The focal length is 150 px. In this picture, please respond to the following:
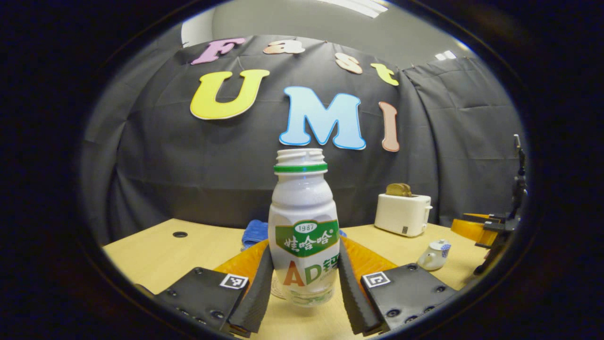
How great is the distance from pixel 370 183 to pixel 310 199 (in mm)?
606

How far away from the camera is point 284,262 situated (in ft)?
0.34

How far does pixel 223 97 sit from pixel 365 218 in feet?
2.86

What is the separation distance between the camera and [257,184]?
0.51 meters

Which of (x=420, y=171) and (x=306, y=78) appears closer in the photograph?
(x=306, y=78)

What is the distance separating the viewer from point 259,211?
0.52 m

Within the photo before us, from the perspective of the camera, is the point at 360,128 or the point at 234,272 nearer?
the point at 234,272

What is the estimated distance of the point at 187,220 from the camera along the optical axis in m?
0.46

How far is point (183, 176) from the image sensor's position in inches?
17.78

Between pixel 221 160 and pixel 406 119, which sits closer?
pixel 221 160

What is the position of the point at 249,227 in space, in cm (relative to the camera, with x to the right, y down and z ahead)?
(-17.6, 21.1, 46.7)

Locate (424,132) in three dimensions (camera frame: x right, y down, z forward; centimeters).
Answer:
(85.5, -31.9, 74.3)

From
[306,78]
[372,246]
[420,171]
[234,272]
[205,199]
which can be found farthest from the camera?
[420,171]

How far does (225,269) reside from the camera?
7.7 centimetres

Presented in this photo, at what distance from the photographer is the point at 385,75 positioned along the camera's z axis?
29.19 inches

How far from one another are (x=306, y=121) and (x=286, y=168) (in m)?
0.53

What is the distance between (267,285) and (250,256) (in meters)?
0.03

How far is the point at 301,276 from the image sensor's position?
9.7cm

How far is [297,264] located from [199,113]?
67.2cm

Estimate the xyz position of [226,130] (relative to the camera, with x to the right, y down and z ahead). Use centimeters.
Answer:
(-28.2, -18.3, 50.3)

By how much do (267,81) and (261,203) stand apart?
1.936ft

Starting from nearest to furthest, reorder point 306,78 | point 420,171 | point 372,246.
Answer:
point 372,246, point 306,78, point 420,171

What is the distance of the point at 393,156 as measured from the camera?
0.67m
